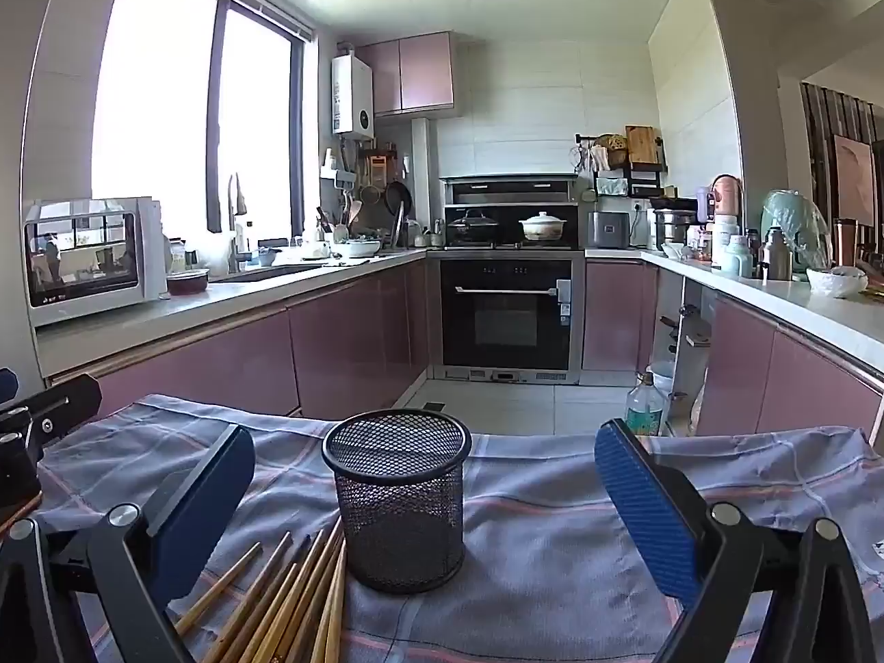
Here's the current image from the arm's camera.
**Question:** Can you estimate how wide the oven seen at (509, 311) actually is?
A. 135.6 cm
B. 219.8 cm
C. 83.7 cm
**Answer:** C

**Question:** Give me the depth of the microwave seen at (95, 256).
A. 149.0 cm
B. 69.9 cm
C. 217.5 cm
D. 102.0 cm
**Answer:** B

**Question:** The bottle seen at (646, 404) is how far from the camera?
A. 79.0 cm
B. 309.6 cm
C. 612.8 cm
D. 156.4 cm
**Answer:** D

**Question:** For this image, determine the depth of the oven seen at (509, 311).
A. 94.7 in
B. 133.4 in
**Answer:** A

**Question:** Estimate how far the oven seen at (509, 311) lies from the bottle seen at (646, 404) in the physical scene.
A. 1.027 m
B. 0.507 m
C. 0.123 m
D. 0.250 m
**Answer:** A

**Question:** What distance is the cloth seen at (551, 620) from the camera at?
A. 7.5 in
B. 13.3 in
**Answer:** A

